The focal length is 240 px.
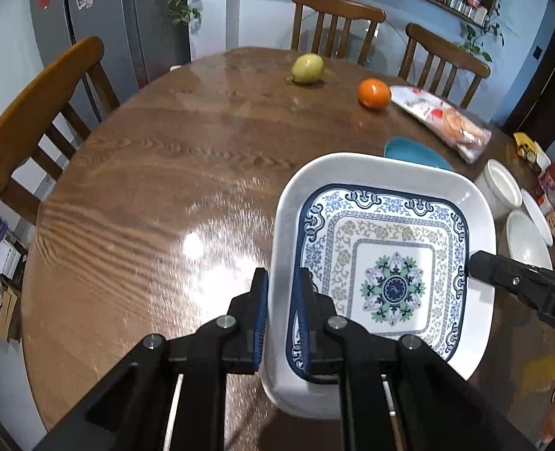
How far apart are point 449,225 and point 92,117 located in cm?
162.8

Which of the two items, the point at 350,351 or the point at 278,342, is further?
the point at 278,342

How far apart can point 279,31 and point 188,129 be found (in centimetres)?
120.4

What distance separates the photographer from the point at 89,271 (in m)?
0.191

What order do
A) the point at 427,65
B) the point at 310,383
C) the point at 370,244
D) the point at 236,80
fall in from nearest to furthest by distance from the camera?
the point at 310,383, the point at 370,244, the point at 236,80, the point at 427,65

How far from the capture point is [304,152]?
29.2 centimetres

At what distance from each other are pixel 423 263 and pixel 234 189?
7.70 inches

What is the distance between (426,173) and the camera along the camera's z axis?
0.128m

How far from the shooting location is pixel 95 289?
0.183 meters

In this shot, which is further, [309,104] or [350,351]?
[309,104]

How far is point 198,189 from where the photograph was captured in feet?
0.824

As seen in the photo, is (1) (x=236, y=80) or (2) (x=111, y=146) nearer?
(2) (x=111, y=146)

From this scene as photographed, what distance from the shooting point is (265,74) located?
0.400 m

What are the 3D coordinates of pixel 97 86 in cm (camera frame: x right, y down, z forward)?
(-41.9, -31.0, 36.7)

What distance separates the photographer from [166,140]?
28.8 centimetres

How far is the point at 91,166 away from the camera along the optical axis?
0.259m

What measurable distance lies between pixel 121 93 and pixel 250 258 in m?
1.208

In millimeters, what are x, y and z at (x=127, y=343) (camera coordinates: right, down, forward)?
(-132, 105, 164)

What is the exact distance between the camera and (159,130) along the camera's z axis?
299 mm

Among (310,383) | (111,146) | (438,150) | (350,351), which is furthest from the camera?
(438,150)

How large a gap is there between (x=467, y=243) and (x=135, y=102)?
50.2 centimetres

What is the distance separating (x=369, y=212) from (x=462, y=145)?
0.338 metres

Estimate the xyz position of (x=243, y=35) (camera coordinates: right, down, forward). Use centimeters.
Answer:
(-21.5, -111.0, 108.5)
